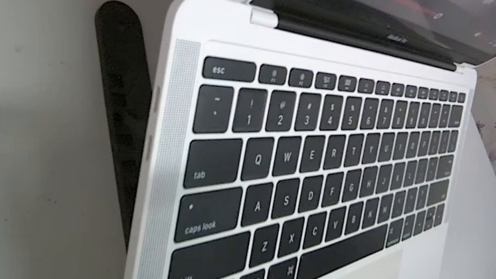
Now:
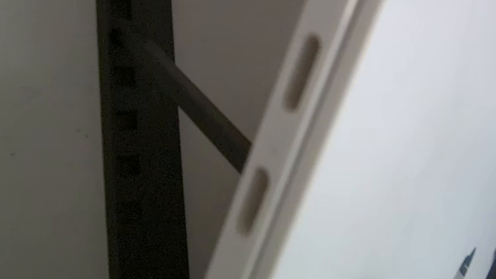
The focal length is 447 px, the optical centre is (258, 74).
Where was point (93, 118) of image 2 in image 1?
[60, 190]
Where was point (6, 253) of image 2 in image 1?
out of view
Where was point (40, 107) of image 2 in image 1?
[22, 189]
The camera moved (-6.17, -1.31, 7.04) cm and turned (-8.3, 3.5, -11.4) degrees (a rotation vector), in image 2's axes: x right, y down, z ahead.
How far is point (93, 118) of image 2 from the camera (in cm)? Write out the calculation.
Match in image 1: (60, 190)
Lens distortion: small, but non-square pixels can throw off triangulation
Estimated depth ≈ 14.4 cm
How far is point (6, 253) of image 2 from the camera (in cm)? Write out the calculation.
Match in image 1: out of view, so can't triangulate
Estimated depth ≈ 11.9 cm
